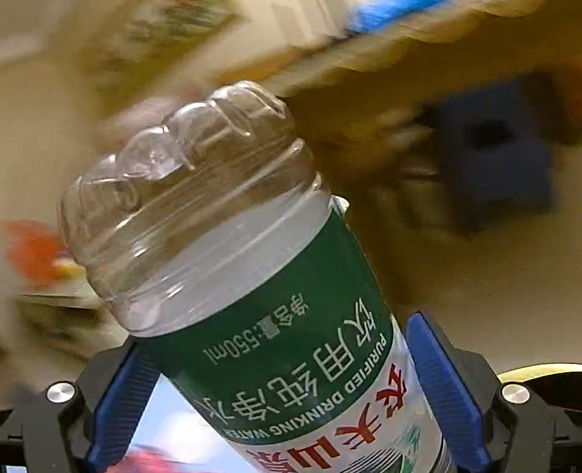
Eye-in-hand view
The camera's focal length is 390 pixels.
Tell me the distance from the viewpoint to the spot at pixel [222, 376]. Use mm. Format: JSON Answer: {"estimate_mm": 82}
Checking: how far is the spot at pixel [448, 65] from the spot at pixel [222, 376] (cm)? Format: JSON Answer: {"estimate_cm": 64.6}
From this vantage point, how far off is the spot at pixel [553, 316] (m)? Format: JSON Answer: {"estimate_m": 0.788}
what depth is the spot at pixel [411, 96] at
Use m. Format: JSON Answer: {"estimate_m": 0.634}
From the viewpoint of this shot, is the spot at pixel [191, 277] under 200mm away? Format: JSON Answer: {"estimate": true}
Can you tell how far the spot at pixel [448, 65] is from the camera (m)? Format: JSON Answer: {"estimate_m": 0.571}
